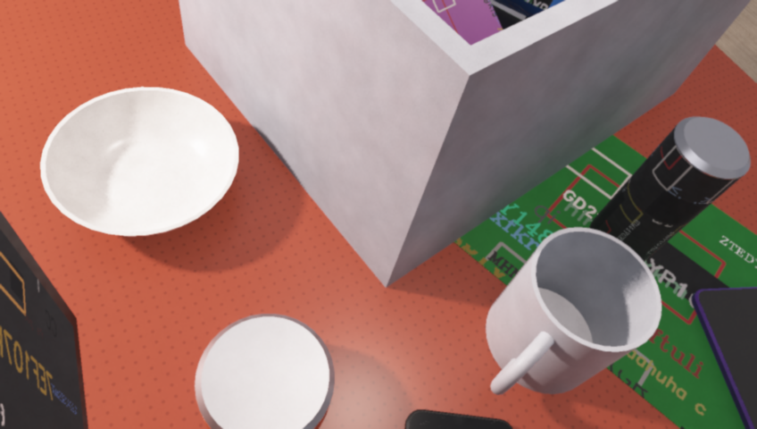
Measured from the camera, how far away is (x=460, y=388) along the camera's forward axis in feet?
1.340

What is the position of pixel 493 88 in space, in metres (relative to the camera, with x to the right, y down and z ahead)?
(0.057, -0.062, 0.287)

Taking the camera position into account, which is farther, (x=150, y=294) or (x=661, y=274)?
(x=661, y=274)

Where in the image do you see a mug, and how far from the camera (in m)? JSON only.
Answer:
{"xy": [582, 300], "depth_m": 0.442}

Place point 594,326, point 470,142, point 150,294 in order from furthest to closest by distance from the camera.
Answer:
point 594,326
point 150,294
point 470,142

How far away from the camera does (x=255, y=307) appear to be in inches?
16.40

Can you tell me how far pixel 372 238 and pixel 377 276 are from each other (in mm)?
40

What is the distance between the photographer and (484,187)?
0.410 m

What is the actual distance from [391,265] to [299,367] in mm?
98

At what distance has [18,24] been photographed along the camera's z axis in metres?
0.523

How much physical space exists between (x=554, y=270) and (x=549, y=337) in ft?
0.296

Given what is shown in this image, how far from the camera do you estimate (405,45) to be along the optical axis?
28.4cm

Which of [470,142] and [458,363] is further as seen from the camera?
[458,363]

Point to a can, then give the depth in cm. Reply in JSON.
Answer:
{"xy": [265, 375], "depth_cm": 35.7}

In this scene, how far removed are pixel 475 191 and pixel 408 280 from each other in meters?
0.091

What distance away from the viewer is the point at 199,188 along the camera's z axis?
45.6cm

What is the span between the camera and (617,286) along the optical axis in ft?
1.328

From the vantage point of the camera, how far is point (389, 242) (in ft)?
1.311

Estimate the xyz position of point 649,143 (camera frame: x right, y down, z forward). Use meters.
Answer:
(0.265, -0.070, 0.571)
